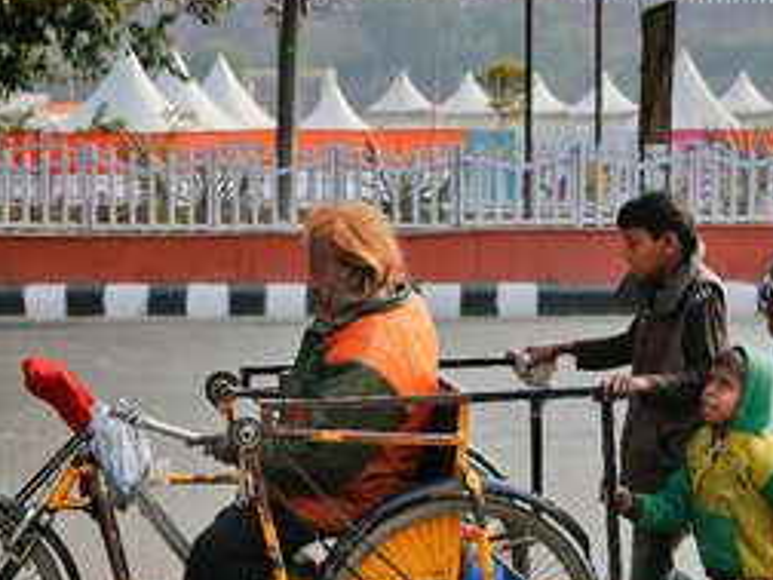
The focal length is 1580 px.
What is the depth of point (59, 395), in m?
3.496
